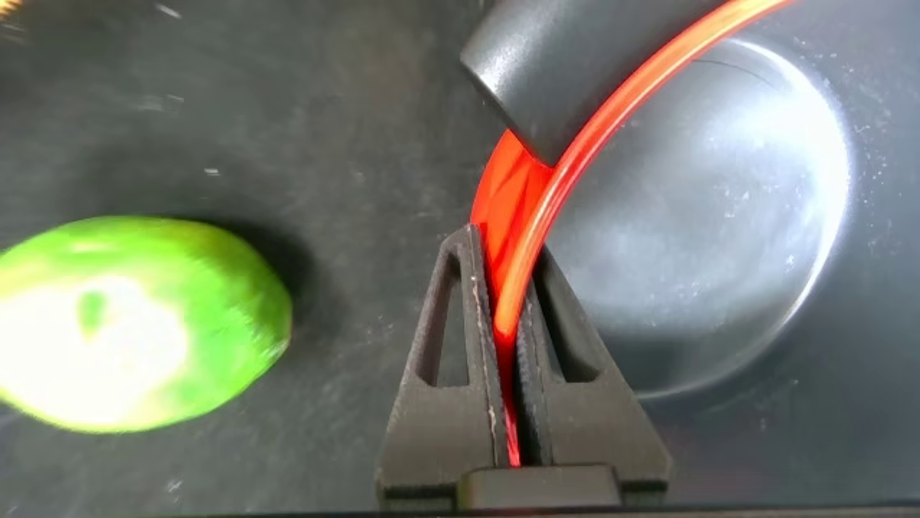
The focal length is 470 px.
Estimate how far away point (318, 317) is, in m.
0.18
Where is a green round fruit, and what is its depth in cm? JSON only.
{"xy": [137, 324], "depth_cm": 12.1}
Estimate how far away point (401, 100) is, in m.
0.16
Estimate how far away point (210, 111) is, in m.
0.16
